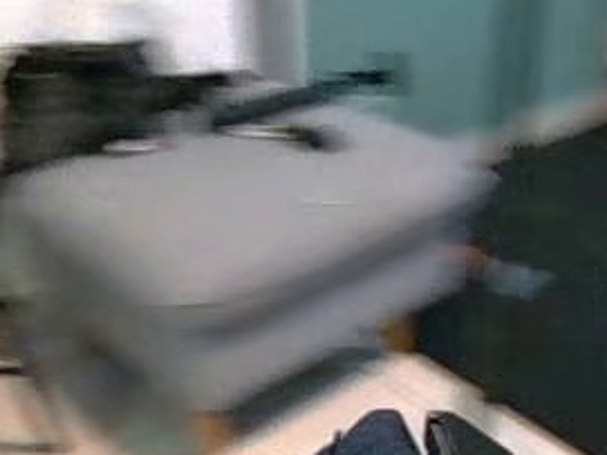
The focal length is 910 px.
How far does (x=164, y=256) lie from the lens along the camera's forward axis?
3.156 feet

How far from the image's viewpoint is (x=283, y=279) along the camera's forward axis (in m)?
0.997

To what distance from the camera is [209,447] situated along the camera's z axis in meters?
1.137

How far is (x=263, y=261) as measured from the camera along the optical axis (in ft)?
3.222

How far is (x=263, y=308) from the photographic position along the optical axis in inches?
39.86
